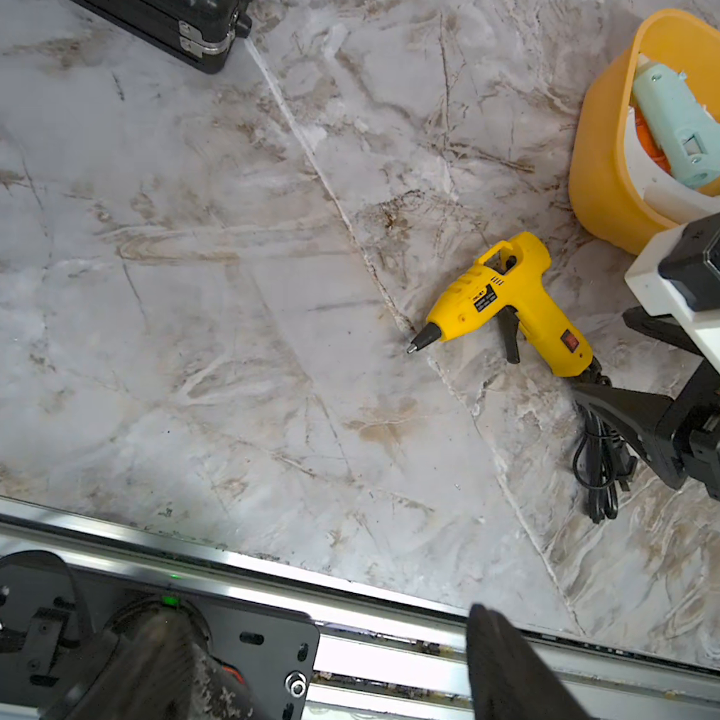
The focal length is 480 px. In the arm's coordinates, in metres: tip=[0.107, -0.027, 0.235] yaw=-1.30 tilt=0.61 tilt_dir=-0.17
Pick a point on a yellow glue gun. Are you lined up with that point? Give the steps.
Yellow glue gun: pixel (502, 293)
Spot straight below the gripper: (231, 477)
Gap right in the picture ≈ 0.191 m
Gap up in the picture ≈ 0.118 m
Picture right, in the arm's axes = (cos(yaw), sin(yaw)) = (cos(-1.30), sin(-1.30)) = (0.267, -0.964)
Picture up, in the arm's axes = (-sin(yaw), cos(yaw)) = (0.964, 0.267)
Move = gap right × picture right + gap up × picture up = 0.191 × (0.267, -0.964) + 0.118 × (0.964, 0.267) = (0.165, -0.153) m
Target = tip + move = (0.107, -0.027) + (0.165, -0.153) = (0.272, -0.180) m
Distance to move = √(0.165² + (-0.153)²) = 0.225 m
Lined up (within 0.02 m)? 0.225 ≥ 0.02, so no
